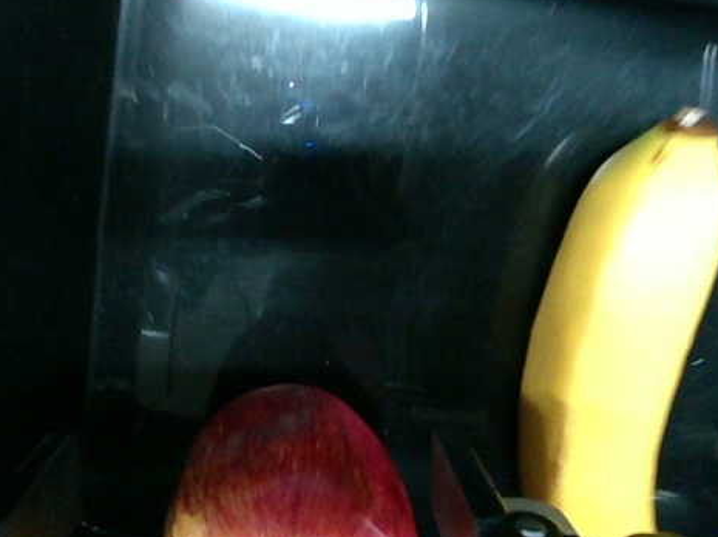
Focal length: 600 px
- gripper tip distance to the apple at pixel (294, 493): 0.019 meters
